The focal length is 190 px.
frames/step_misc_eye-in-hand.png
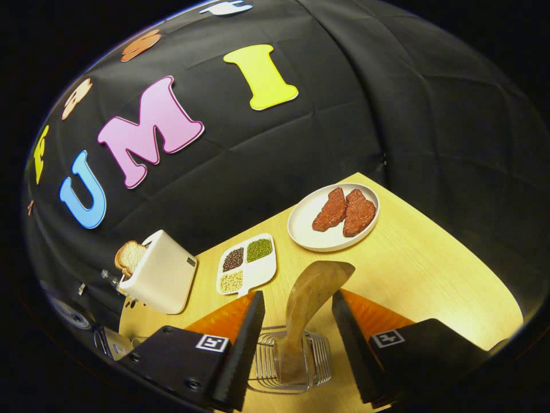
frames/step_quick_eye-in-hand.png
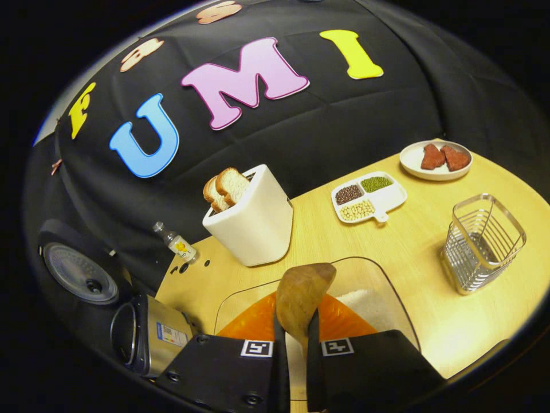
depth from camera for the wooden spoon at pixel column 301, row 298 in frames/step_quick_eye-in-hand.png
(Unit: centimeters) around 8.9 cm
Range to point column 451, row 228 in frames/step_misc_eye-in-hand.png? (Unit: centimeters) around 51.6 cm
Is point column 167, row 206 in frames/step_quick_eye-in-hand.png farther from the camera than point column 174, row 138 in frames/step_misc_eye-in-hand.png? yes
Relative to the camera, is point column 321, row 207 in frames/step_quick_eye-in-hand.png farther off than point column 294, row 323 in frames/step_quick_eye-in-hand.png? yes
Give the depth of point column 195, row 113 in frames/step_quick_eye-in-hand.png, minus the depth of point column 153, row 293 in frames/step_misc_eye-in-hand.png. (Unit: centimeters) 18.9 cm
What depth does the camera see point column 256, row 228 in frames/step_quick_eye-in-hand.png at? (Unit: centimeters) around 32.9 cm
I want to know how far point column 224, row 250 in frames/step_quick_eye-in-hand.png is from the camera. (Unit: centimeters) around 53.3 cm
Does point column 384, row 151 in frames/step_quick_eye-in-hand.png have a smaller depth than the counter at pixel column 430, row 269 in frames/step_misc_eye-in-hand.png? no
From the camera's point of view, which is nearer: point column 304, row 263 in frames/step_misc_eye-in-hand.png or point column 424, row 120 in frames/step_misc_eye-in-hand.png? point column 304, row 263 in frames/step_misc_eye-in-hand.png
